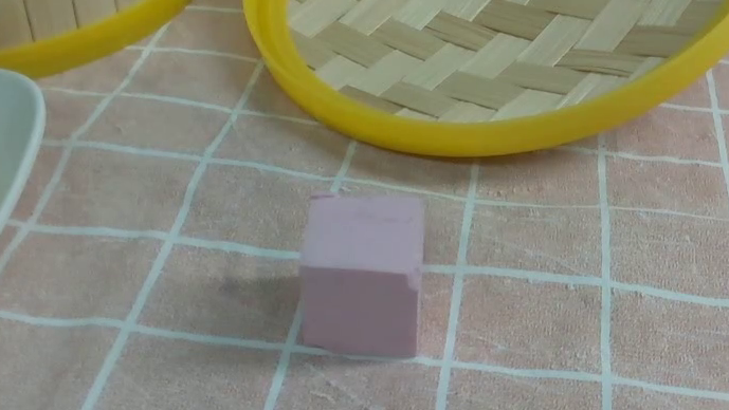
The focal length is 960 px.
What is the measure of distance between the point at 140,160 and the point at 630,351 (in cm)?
19.0

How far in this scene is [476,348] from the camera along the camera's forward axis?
0.953ft

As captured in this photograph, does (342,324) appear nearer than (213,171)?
Yes

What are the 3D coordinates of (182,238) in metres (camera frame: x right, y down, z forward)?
(-0.061, 0.011, 0.330)

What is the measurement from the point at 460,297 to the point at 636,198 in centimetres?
8.6

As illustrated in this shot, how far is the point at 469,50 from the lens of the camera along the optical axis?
406 millimetres

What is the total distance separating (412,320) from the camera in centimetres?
27.6

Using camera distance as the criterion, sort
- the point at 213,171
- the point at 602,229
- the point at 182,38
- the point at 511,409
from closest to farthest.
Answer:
the point at 511,409 < the point at 602,229 < the point at 213,171 < the point at 182,38

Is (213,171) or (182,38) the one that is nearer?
(213,171)

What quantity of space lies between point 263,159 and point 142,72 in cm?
8.1

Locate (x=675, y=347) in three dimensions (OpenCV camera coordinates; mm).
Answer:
(97, 44, 289)

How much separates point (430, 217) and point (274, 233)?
0.054 meters

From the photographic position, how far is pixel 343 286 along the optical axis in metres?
0.271

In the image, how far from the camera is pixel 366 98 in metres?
0.389

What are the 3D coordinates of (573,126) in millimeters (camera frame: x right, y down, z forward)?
(75, -29, 343)

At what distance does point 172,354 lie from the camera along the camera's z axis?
0.952 feet

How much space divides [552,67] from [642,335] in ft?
0.432

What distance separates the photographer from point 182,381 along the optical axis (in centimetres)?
28.2

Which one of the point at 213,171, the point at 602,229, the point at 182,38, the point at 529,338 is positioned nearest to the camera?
the point at 529,338

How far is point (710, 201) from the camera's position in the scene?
0.346 m

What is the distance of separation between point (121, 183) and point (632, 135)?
196 millimetres

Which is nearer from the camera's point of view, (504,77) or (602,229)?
(602,229)

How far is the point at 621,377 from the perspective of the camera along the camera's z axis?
0.280 m
